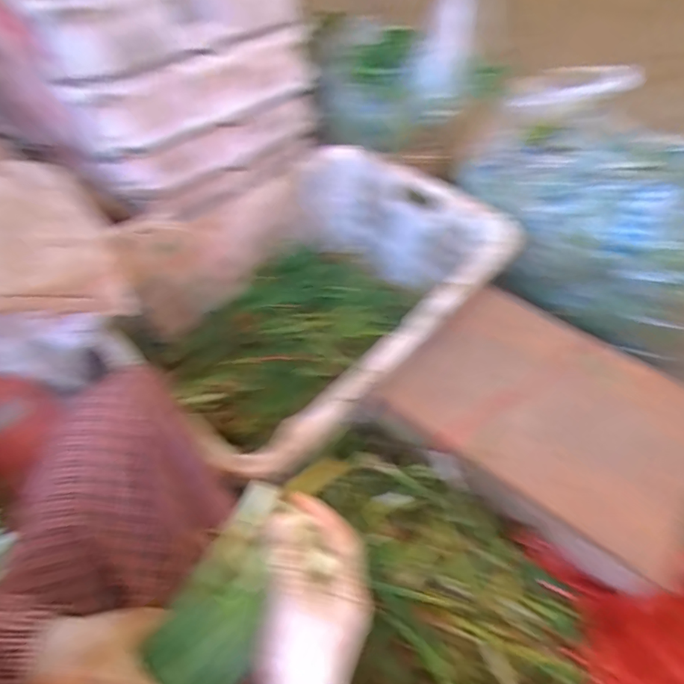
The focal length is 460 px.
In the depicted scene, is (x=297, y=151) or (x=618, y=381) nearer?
(x=618, y=381)

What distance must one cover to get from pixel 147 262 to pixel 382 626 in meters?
0.607

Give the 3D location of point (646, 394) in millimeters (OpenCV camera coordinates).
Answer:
(481, 83, 721)

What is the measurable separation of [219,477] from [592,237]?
78.6cm

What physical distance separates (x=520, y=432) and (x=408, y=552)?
0.247m

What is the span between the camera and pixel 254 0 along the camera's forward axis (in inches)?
30.64

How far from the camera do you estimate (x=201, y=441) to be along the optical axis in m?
0.558

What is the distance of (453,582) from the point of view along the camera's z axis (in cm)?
58.9

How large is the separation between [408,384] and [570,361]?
0.273 meters

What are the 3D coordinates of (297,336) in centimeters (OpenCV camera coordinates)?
(-8.9, -1.1, 91.1)

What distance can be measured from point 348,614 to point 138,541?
0.252 metres

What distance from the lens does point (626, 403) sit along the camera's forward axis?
2.339ft

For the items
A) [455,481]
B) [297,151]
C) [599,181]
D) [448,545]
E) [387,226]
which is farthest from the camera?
[387,226]

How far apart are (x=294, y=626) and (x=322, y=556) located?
4.8 cm

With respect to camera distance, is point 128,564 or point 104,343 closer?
point 128,564

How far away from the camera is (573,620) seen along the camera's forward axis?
602 mm

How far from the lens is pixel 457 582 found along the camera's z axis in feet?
1.933

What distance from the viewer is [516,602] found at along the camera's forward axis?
588mm

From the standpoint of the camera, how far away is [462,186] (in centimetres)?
99.5

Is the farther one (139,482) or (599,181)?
(599,181)

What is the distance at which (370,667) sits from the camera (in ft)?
1.706

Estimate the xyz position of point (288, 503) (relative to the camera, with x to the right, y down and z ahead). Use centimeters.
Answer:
(-4.2, 12.7, 35.9)

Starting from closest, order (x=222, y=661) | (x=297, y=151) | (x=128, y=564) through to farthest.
(x=222, y=661) < (x=128, y=564) < (x=297, y=151)
